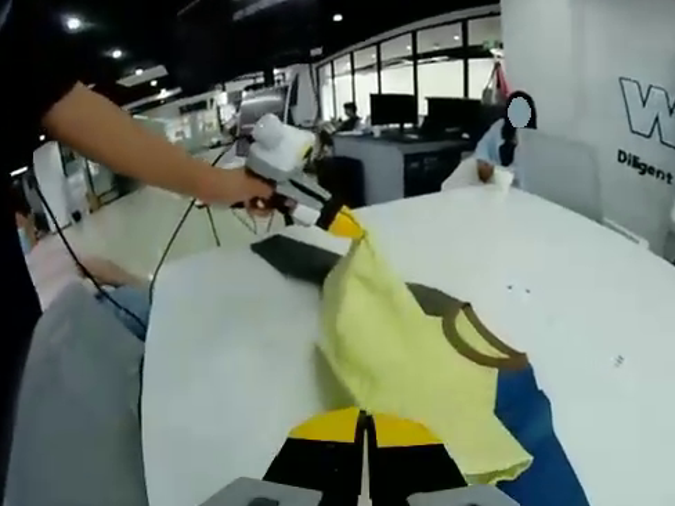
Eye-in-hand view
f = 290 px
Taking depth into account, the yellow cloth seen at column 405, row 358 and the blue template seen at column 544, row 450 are 190 millimeters apart.
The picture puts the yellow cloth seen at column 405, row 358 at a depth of 304 millimeters.
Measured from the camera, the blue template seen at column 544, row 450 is 185 millimeters away.
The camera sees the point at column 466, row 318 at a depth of 376 millimeters.
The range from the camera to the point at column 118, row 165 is 309 millimeters.
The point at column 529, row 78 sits 1808 millimeters from the camera.
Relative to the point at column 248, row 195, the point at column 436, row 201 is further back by 448 millimeters.
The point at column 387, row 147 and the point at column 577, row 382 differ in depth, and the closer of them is the point at column 577, row 382.
